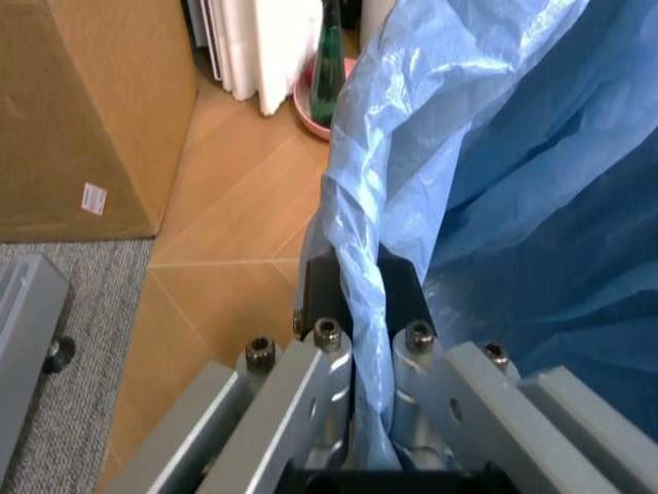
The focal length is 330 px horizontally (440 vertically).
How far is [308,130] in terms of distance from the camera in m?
0.69

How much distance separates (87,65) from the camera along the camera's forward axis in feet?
1.24

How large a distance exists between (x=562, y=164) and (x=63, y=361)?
56.5cm

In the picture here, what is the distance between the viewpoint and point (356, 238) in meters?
0.09

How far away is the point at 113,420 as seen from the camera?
1.380 feet

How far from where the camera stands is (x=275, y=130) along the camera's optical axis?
68.6cm

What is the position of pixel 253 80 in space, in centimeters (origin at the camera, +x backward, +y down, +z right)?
(-69.6, -26.3, -15.4)

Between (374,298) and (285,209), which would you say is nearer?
(374,298)

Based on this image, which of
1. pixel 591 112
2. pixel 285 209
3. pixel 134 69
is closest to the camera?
pixel 591 112

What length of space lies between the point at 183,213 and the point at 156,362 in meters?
0.20

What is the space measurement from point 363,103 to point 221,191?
548mm

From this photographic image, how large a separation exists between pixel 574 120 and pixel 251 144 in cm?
57.8

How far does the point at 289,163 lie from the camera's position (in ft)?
2.11

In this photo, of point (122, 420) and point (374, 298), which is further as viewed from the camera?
point (122, 420)

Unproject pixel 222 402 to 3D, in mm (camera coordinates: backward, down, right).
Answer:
(-78, 27, -25)

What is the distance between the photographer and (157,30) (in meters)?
0.53

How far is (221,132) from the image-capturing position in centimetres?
67.7

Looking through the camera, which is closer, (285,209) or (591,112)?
(591,112)

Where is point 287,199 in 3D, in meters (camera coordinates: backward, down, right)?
(-0.601, -0.066, -0.071)

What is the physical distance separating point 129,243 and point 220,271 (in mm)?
160

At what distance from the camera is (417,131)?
128 mm

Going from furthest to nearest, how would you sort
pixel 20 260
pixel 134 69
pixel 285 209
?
1. pixel 285 209
2. pixel 134 69
3. pixel 20 260

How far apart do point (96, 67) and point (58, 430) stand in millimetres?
337
